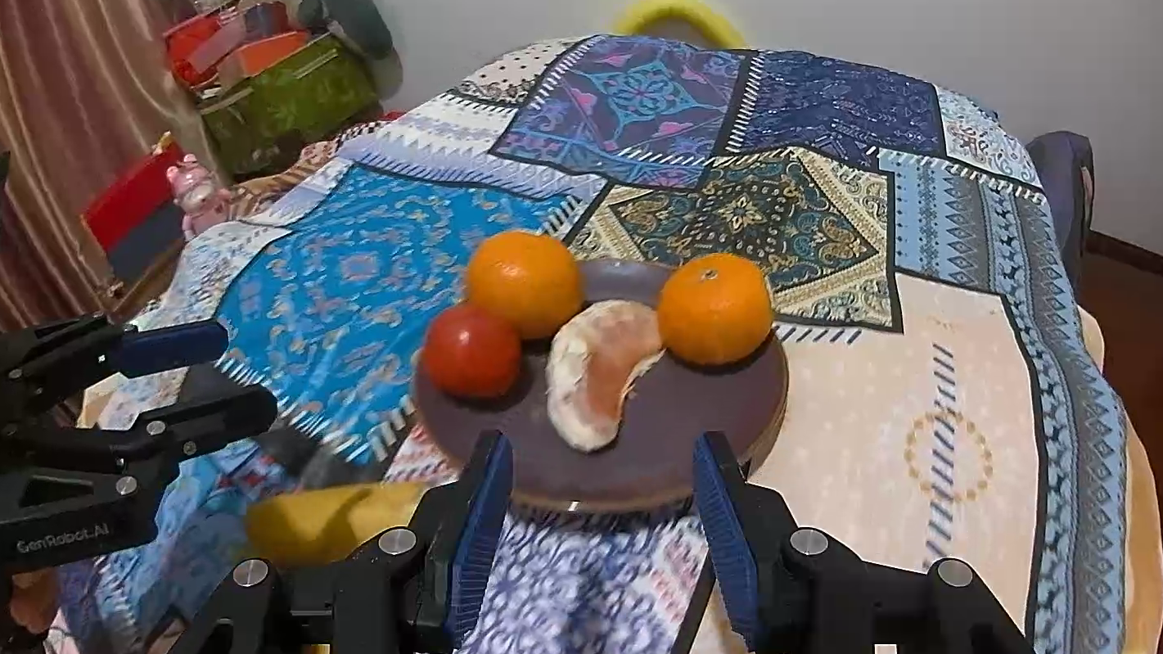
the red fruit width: 1.9 inches
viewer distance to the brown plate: 8.3 inches
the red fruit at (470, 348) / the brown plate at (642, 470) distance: 3.8 inches
